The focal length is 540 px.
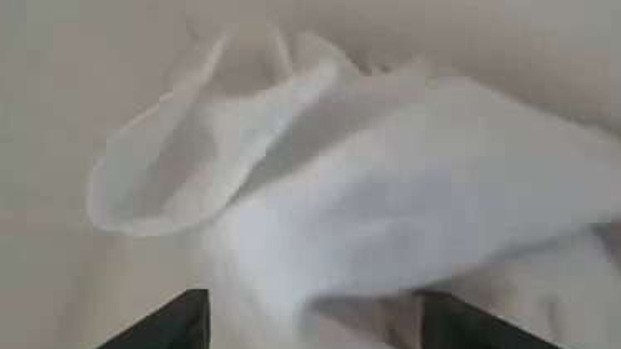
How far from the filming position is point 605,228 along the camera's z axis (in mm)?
242

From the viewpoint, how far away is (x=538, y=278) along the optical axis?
21.7cm

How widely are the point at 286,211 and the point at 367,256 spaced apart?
0.117ft

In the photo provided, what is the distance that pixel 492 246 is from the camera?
20.8 centimetres

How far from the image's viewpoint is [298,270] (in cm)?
20.7

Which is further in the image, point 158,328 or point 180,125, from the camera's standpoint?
point 180,125

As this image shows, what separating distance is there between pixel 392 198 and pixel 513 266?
0.057m

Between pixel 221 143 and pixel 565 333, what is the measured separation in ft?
0.519

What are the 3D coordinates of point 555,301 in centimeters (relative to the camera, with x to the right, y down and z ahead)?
(9.7, 5.1, 21.6)

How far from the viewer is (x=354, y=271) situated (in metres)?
0.204

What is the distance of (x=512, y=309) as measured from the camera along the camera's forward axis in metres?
0.211

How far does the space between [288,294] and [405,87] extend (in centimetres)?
9.9

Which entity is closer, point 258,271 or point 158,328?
point 158,328

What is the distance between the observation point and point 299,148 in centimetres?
22.1

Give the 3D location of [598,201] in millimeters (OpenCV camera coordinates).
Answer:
(112, 11, 218)

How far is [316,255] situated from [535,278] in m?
0.088

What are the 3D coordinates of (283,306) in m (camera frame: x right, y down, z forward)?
(-0.011, 0.052, 0.206)

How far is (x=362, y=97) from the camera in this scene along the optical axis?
22.5 cm

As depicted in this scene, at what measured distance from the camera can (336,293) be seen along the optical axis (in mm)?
205

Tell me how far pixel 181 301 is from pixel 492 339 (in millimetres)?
53
